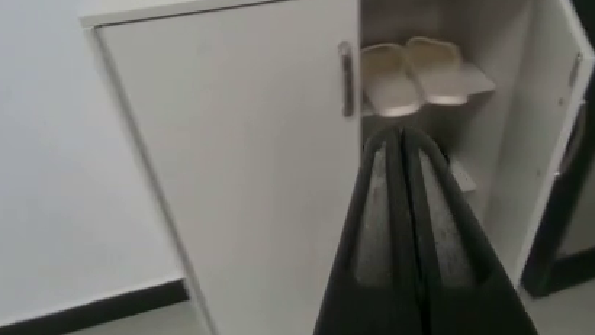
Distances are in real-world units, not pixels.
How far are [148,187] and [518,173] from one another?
47.8 cm

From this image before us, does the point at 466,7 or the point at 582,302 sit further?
the point at 582,302

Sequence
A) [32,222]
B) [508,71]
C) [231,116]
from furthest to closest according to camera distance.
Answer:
[32,222]
[508,71]
[231,116]

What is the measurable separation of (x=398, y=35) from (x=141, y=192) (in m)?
0.518

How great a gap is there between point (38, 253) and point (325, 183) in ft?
1.962

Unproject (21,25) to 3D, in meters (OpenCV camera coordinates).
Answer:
(-0.360, -0.188, 0.676)

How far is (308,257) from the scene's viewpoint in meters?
0.669

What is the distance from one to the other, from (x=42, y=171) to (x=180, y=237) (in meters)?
0.353

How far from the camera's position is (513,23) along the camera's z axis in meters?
0.575

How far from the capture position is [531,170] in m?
0.603

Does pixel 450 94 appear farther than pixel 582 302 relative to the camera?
No

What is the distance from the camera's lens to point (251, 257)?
641 millimetres

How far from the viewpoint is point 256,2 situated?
0.432 m

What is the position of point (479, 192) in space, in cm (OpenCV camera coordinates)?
(30.5, 4.2, 77.0)

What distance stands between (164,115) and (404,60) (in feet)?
1.144

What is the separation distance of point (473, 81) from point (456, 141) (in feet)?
0.566

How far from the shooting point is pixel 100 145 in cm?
80.2

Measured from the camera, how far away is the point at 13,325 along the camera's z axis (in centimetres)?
99.2

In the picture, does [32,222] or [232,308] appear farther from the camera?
[32,222]

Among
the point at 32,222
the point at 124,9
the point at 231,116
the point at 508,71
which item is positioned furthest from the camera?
the point at 32,222

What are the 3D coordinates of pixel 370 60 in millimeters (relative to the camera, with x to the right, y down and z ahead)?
(104, -151, 664)

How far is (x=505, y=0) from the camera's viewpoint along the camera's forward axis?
580 mm

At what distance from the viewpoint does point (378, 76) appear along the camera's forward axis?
25.54 inches
